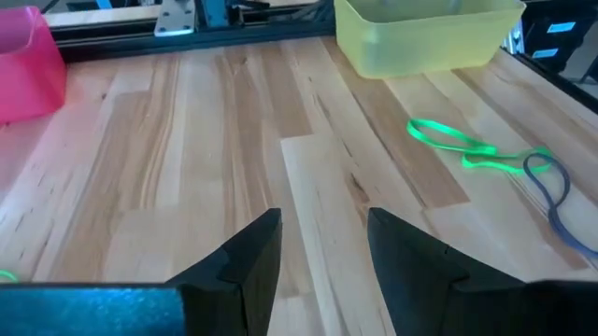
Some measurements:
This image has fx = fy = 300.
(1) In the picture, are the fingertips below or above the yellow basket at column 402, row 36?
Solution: below
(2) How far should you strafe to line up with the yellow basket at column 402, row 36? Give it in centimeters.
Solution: right 9.4cm
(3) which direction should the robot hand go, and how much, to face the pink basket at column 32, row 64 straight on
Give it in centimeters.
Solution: left 26.2cm / up 5.3cm
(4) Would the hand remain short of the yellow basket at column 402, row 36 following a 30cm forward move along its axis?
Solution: no
